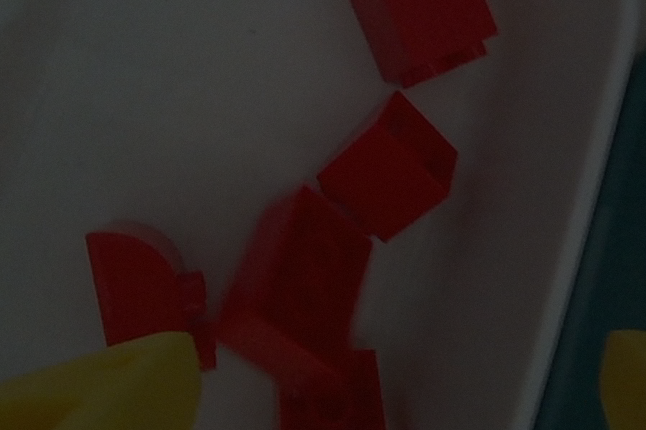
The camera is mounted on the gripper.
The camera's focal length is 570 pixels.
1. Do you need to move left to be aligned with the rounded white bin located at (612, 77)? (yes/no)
no
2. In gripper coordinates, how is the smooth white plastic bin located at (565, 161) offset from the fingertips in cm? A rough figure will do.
right: 5 centimetres, then up: 0 centimetres, then forward: 7 centimetres
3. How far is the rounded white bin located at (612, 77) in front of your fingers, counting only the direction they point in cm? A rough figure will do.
8 centimetres
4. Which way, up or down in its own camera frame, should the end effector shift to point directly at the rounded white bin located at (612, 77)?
up
